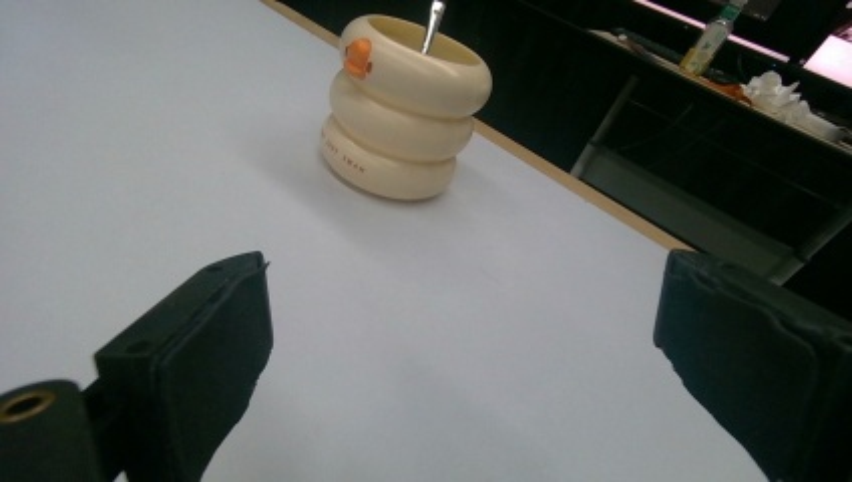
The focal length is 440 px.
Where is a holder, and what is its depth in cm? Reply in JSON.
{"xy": [406, 109], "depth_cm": 26.6}
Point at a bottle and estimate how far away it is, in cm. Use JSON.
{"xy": [710, 35], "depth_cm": 113.1}
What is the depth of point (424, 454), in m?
0.174
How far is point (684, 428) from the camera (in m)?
0.234
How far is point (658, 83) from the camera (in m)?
1.019
